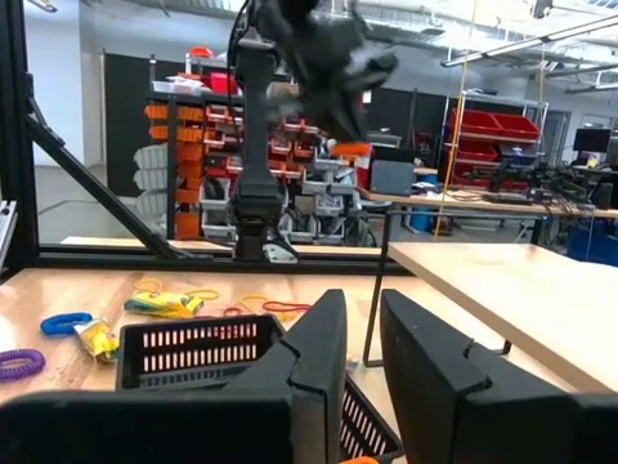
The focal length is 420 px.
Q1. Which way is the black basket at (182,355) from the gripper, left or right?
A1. left

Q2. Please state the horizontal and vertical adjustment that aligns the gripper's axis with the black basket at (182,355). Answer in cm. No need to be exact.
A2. 15 centimetres left and 21 centimetres down

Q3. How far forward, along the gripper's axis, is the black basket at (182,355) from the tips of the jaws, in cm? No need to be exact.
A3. 26 centimetres

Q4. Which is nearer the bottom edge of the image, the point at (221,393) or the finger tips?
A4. the point at (221,393)

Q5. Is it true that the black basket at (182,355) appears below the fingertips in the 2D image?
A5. yes

